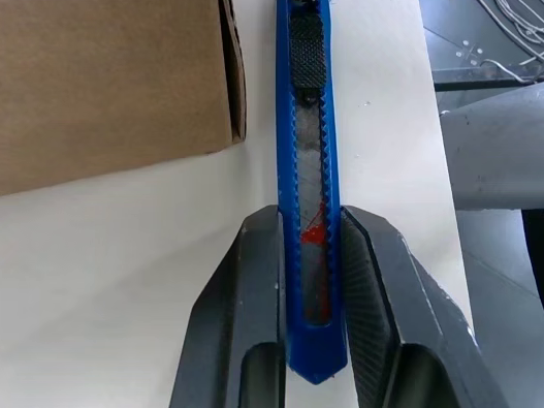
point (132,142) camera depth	0.10 m.
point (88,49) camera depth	0.07 m.
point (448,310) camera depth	0.06 m.
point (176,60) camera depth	0.07 m.
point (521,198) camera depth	0.29 m.
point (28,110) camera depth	0.07 m.
